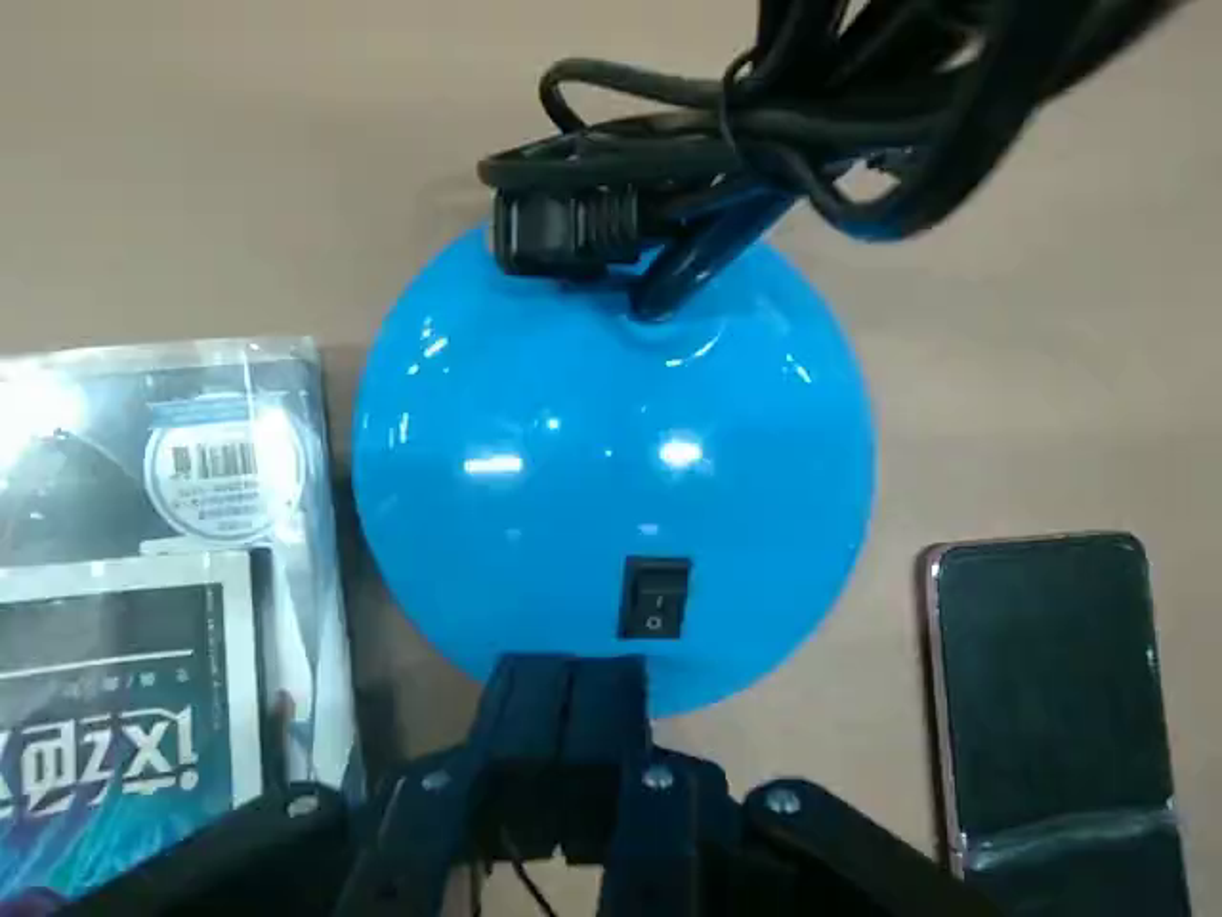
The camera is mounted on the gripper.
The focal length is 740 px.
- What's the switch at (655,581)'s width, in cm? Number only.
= 1.4
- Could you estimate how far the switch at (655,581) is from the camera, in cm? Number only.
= 16.3
